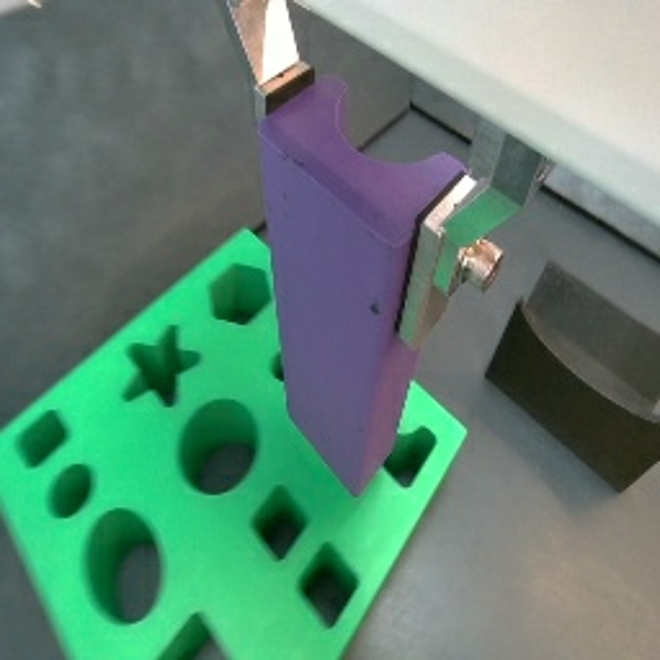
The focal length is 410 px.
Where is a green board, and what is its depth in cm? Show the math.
Pixel: (176, 444)
Opposite edges: (77, 369), (357, 625)
Size in the image = sqrt((357 - 77)**2 + (625 - 369)**2) = 379 px
Actual size ~ 22.6 cm
Depth = focal length * actual size / size in the image = 410 * 22.6 / 379 = 24.4 cm
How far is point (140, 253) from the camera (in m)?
0.364
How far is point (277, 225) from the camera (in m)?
0.149
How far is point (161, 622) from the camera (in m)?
0.212
